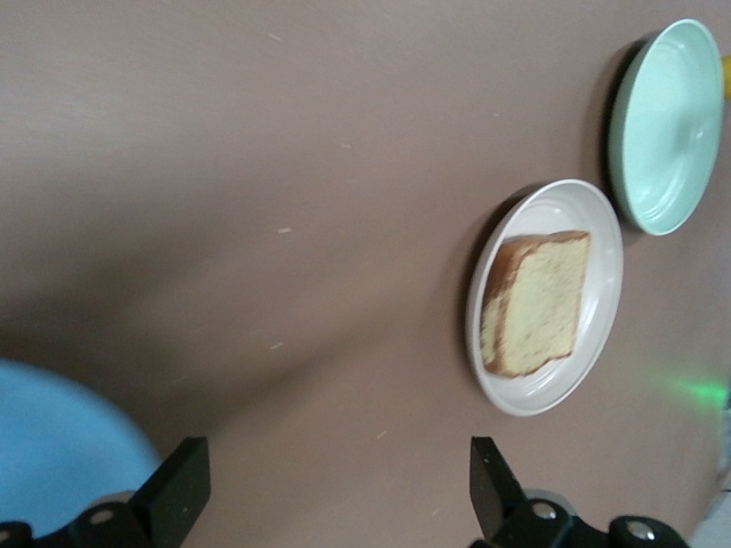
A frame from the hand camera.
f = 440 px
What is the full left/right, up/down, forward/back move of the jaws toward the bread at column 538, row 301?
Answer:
Right: 14.1 cm / up: 2.9 cm / forward: 18.1 cm.
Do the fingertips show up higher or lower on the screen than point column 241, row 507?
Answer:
Higher.
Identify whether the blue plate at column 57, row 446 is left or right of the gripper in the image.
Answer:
Left.
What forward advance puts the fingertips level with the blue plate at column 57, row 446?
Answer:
Around 2.7 cm.
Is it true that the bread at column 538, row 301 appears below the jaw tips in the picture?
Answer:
No.
